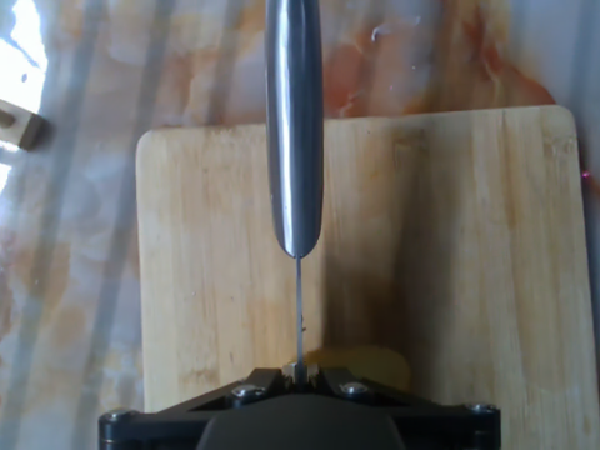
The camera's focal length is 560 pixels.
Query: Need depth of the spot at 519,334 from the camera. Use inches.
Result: 11.5 in
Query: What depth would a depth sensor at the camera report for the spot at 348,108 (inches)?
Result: 12.4 in
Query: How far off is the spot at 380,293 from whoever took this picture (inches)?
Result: 11.6 in
